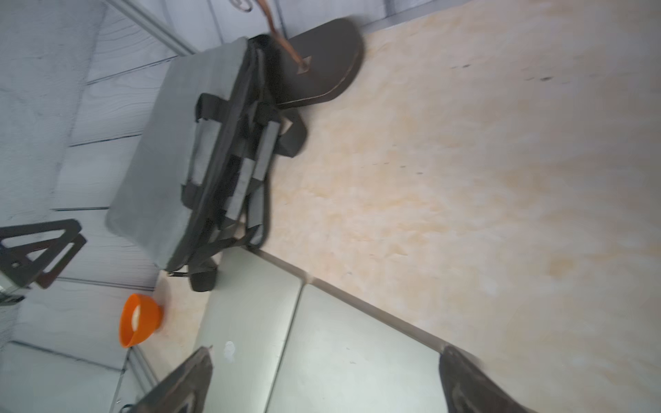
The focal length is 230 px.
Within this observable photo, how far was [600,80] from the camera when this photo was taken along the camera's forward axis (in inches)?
7.63

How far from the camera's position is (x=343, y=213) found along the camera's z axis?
12.50 inches

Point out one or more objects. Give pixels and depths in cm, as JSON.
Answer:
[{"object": "bag", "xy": [171, 171], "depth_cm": 45.6}]

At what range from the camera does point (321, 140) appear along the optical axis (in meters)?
0.363

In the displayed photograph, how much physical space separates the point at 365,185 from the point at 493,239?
0.149 meters

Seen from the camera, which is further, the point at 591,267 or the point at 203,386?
the point at 591,267

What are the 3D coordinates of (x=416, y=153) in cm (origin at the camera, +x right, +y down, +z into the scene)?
(10.7, -6.8, 27.5)

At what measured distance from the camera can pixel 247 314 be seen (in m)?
0.375

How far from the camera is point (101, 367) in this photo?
55.9 cm

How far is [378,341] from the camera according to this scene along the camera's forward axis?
254 mm

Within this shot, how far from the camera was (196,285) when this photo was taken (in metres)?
0.414

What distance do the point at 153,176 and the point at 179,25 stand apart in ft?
1.022

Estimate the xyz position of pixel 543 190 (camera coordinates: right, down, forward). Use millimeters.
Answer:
(190, -21, 202)

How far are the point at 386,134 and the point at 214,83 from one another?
34.2 centimetres

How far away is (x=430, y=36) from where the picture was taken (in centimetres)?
29.2

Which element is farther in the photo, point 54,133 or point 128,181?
point 128,181

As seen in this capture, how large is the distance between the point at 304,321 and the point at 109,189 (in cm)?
53.0

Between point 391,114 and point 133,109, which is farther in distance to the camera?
point 133,109
